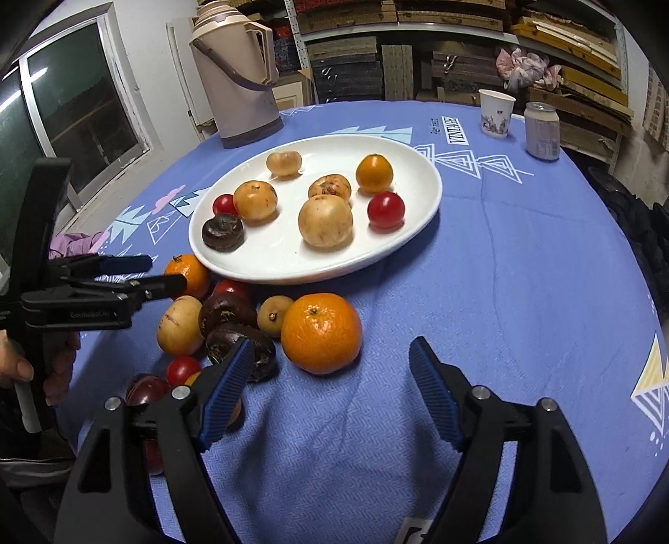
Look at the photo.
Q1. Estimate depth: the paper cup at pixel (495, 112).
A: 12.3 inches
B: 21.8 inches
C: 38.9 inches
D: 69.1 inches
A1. A

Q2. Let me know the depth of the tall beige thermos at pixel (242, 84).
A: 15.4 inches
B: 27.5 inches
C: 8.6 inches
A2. A

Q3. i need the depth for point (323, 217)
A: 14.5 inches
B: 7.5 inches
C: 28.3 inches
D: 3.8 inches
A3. B

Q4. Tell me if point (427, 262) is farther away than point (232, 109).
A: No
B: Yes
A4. A

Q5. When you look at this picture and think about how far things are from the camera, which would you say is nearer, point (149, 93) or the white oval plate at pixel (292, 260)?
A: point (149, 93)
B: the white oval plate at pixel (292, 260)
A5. B

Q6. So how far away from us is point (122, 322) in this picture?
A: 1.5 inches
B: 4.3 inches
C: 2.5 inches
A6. B

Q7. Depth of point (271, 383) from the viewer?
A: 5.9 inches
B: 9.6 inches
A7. A

